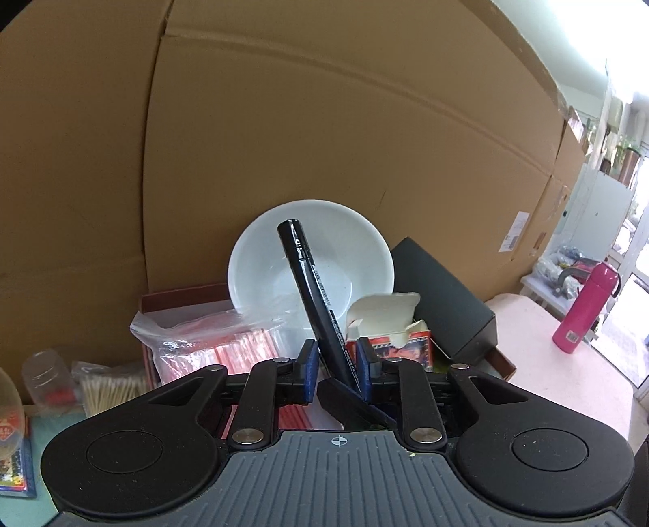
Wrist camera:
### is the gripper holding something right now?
yes, a black pen-like object

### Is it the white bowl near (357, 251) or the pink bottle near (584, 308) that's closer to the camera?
That's the white bowl.

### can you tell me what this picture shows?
a black gripper holds a dark pen-like object over a box of assorted items in front of a cardboard barrier, with a bright room off to the right.

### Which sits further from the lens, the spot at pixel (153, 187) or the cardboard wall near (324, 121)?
The farther one is the cardboard wall near (324, 121).

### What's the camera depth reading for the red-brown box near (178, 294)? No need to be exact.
The red-brown box near (178, 294) sits about 21 cm away.

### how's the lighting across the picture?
very bright at the top right, dimmer near the cardboard

